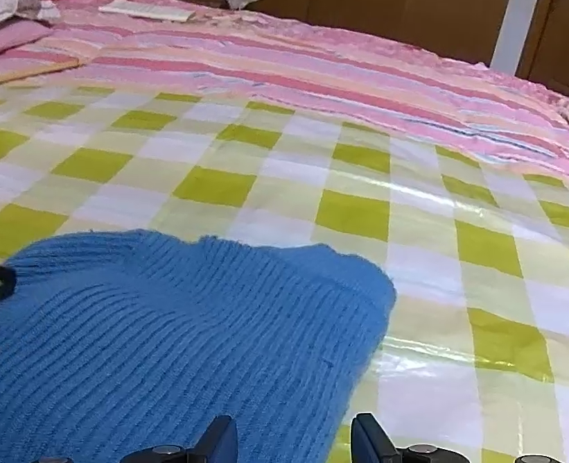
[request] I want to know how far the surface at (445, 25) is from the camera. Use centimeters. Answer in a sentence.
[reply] From where the picture was taken, the surface at (445, 25) is about 206.9 cm away.
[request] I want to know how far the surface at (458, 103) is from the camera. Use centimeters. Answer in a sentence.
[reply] From where the picture was taken, the surface at (458, 103) is about 80.1 cm away.
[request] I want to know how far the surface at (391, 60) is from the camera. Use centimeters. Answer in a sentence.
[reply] From where the picture was taken, the surface at (391, 60) is about 94.8 cm away.
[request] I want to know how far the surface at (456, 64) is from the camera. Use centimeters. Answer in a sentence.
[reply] From where the picture was taken, the surface at (456, 64) is about 112.3 cm away.
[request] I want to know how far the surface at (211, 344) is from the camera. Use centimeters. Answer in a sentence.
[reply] From where the picture was taken, the surface at (211, 344) is about 20.8 cm away.
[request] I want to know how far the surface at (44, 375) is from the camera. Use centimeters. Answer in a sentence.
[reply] From where the picture was taken, the surface at (44, 375) is about 17.5 cm away.
